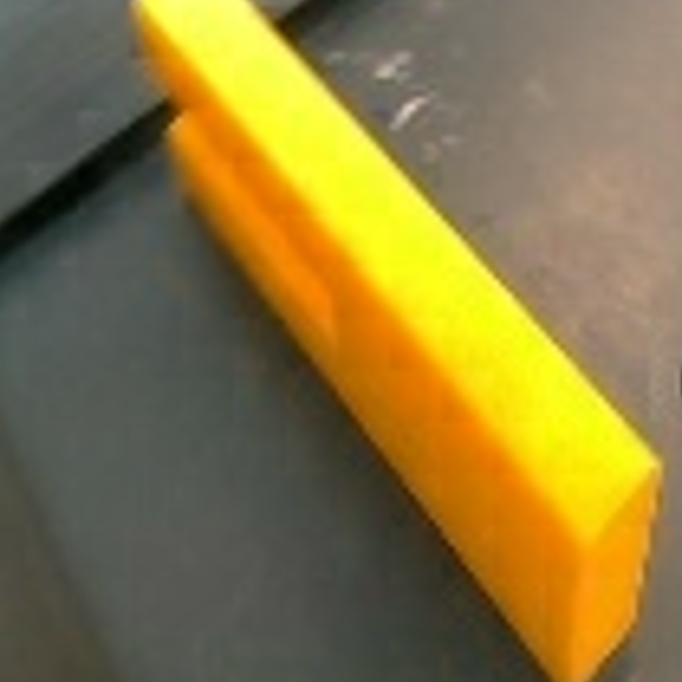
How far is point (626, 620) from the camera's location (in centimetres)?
20.8

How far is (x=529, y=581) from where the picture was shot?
0.197 metres

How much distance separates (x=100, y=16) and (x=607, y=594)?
183mm

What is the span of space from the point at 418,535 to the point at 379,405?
0.084 feet

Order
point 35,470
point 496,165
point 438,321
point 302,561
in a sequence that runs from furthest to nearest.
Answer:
point 496,165 → point 35,470 → point 302,561 → point 438,321

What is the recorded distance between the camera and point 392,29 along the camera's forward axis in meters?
0.311

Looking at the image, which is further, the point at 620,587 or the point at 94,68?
the point at 94,68

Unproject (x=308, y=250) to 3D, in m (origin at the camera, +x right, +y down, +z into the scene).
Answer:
(-0.007, -0.015, 0.221)

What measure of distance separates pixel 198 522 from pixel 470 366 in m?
0.084

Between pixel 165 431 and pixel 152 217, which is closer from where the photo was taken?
pixel 165 431

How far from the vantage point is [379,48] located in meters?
0.307

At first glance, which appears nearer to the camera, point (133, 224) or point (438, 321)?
point (438, 321)

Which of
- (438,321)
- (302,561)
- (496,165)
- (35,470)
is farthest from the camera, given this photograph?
(496,165)

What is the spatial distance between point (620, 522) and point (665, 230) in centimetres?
10.7

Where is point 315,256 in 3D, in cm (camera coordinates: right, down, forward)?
(-0.5, -1.4, 21.9)

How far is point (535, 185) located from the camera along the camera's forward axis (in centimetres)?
27.6

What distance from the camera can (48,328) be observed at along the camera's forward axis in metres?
0.274

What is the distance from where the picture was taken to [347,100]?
0.981ft

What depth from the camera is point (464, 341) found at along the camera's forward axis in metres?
0.191

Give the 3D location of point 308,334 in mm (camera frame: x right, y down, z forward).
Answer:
(-7, -1, 249)

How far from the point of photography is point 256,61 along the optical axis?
0.763 feet

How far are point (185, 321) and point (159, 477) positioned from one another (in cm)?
3.5

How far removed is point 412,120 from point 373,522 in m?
0.098
